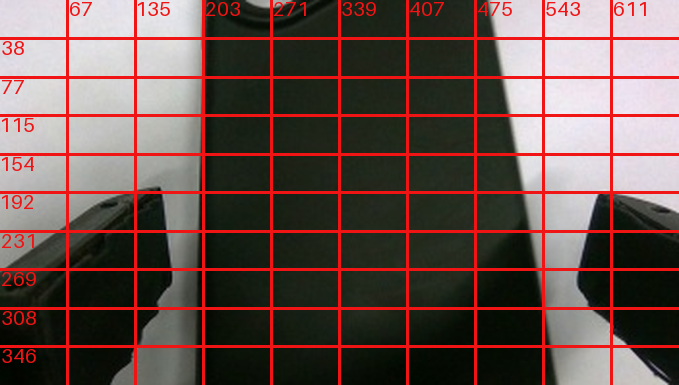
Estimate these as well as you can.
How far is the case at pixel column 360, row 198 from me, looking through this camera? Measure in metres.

0.090 metres

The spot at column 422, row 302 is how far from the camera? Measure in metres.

0.086 metres

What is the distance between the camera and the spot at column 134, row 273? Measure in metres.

0.075 metres

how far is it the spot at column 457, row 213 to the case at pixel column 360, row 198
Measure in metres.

0.026 metres

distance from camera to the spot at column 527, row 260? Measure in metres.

0.103 metres

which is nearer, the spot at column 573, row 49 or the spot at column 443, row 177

the spot at column 443, row 177

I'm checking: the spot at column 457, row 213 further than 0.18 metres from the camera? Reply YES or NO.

NO

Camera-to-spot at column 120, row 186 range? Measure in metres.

0.102 metres

